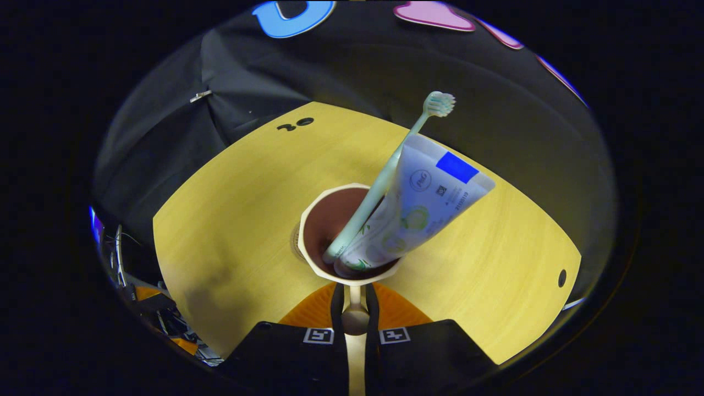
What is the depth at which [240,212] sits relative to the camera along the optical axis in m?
0.302

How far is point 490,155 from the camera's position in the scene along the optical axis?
0.280 m

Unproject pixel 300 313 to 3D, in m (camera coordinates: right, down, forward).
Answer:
(-0.032, 0.076, 0.084)

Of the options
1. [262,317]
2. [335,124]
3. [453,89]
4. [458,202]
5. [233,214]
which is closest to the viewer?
[458,202]

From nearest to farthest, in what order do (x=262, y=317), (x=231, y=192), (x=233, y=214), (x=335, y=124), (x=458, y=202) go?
(x=458, y=202)
(x=262, y=317)
(x=233, y=214)
(x=231, y=192)
(x=335, y=124)

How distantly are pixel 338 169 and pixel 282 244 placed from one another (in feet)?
0.634

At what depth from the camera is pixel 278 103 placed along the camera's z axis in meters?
0.609

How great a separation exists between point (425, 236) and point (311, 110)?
651 mm

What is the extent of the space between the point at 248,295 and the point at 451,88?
0.520 meters

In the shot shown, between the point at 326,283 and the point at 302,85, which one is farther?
the point at 302,85

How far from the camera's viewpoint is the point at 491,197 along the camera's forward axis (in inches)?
10.75

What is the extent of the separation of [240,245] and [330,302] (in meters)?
0.242

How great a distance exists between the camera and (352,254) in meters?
0.112

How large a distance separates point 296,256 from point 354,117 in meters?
0.458

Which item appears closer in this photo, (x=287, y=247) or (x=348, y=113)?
(x=287, y=247)

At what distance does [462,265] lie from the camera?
0.688 ft

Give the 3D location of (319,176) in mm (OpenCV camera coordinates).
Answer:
(-64, -58, 339)

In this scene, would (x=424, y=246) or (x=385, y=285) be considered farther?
(x=424, y=246)

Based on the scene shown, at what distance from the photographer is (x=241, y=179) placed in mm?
362

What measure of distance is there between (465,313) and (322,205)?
256 millimetres

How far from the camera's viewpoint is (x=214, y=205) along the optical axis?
1.047ft

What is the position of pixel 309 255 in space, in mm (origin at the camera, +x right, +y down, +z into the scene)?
(-27, 38, 107)

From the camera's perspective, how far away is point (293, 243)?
0.845ft
